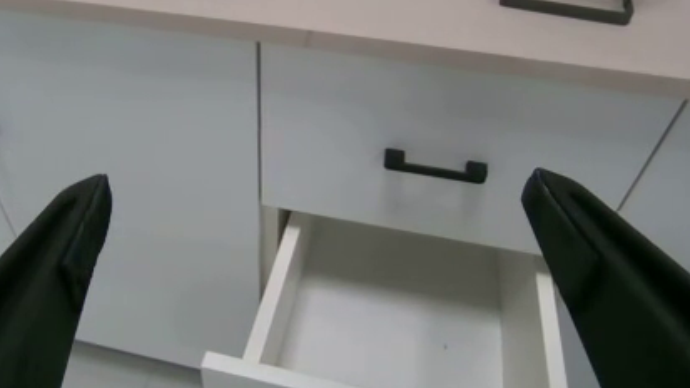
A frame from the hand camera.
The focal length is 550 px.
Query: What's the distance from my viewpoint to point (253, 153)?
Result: Its depth is about 60.0 cm.
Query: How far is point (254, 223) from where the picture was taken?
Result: That's 67.1 cm.
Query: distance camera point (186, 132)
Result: Around 59.6 cm.
